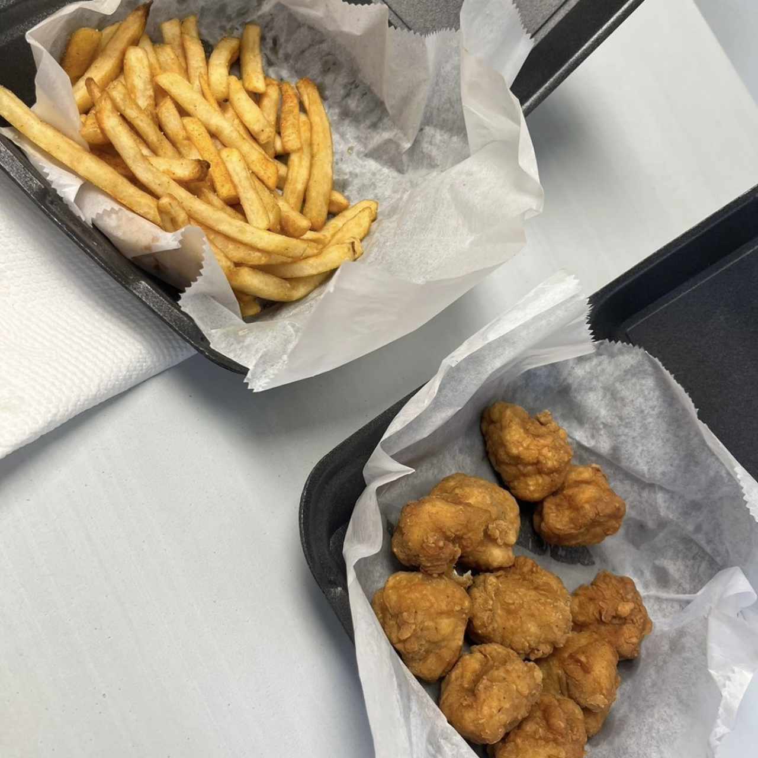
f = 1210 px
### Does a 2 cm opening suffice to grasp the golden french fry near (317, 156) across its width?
Yes.

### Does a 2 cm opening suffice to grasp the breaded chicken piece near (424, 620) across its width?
No.

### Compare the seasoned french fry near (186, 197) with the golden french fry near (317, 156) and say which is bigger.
The seasoned french fry.

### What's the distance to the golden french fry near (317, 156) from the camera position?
50.9 cm.

